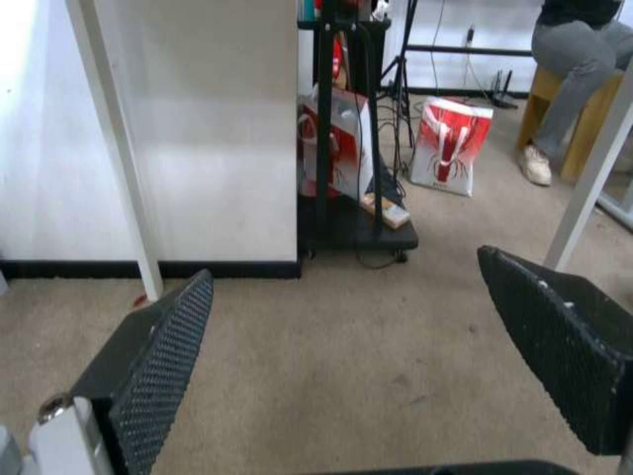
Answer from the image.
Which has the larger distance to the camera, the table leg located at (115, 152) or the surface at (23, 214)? the surface at (23, 214)
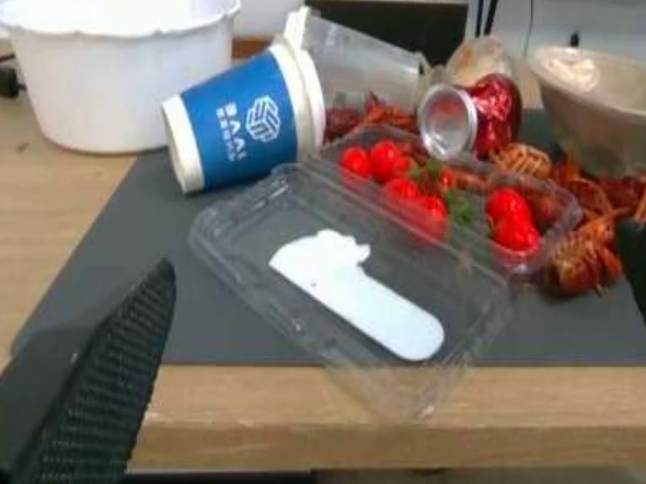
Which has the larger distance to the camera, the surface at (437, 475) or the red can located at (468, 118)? the surface at (437, 475)
